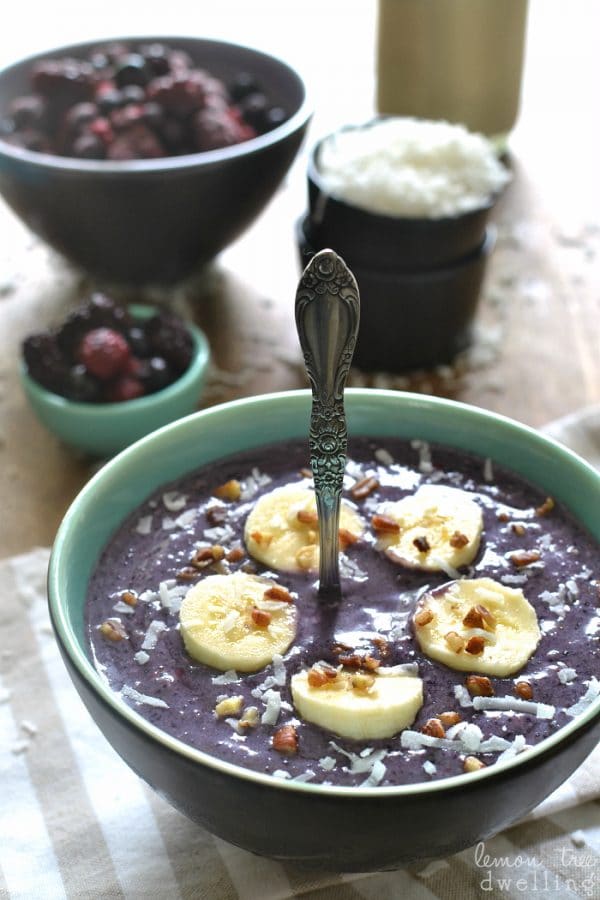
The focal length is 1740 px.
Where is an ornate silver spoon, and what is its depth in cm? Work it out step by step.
Location: (326, 382)
Opposite edges: (326, 250), (329, 592)
Size in pixels = sqrt((329 - 326)^2 + (592 - 250)^2) = 342 px
True size: about 9.4 cm
Distance = focal length * true size / size in pixels = 1740 * 9.4 / 342 = 47.8 cm
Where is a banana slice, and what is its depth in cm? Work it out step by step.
Location: (357, 702)
Opposite edges: (292, 696), (420, 707)
Size in pixels = sqrt((420 - 292)^2 + (707 - 696)^2) = 128 px
True size: about 3.5 cm
Distance = focal length * true size / size in pixels = 1740 * 3.5 / 128 = 47.6 cm
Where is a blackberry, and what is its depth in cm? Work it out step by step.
Location: (90, 321)
Opposite edges: (58, 342), (119, 306)
Size in pixels = sqrt((119 - 58)^2 + (342 - 306)^2) = 71 px
True size: about 2.7 cm
Distance = focal length * true size / size in pixels = 1740 * 2.7 / 71 = 66.2 cm
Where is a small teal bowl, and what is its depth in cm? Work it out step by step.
Location: (125, 414)
Opposite edges: (47, 428), (205, 376)
Size in pixels = sqrt((205 - 47)^2 + (428 - 376)^2) = 166 px
True size: about 6.2 cm
Distance = focal length * true size / size in pixels = 1740 * 6.2 / 166 = 65.0 cm
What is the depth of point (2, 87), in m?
0.76
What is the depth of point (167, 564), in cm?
52.5
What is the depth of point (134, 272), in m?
0.73
